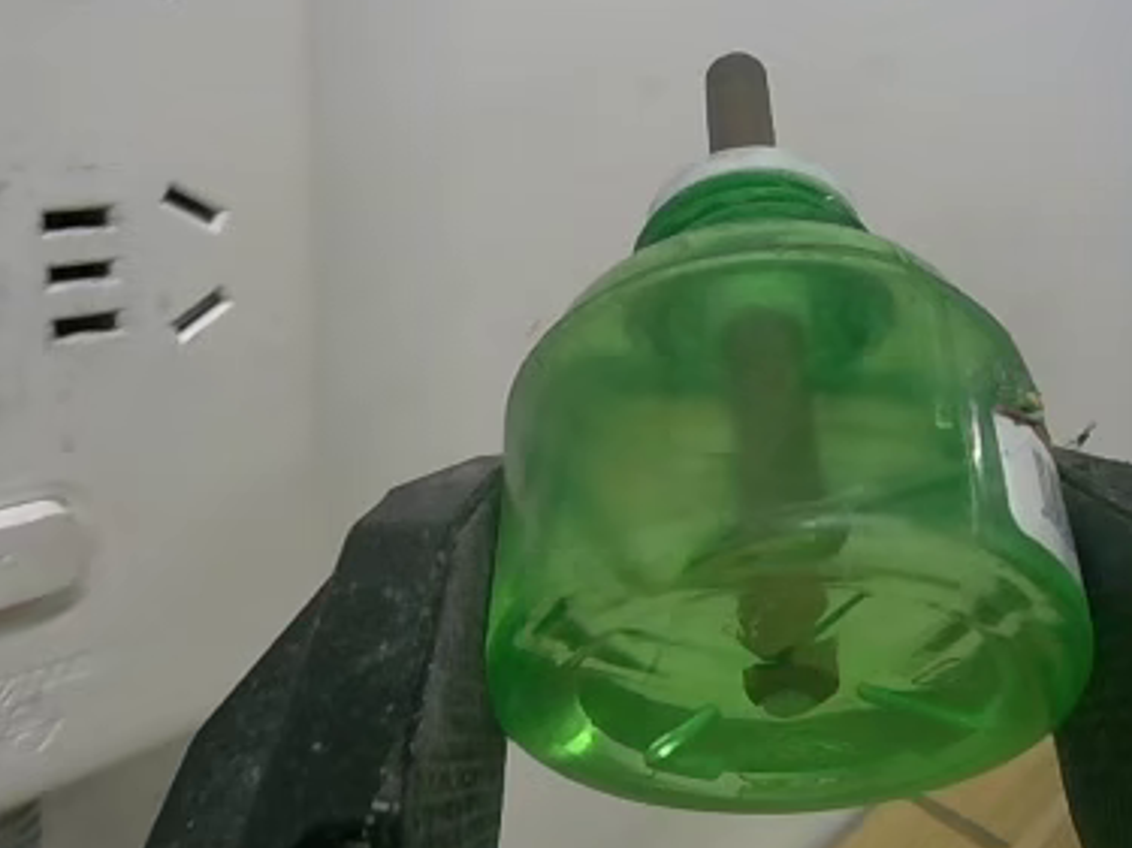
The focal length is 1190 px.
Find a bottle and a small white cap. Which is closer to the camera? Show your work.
Bottle: at (786, 571), depth ≈ 7.2 cm
Small white cap: at (741, 161), depth ≈ 10.3 cm
Depths: 7.2 < 10.3
Closer: bottle
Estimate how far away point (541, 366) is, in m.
0.087
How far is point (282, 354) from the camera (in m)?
0.172
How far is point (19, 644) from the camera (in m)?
0.152
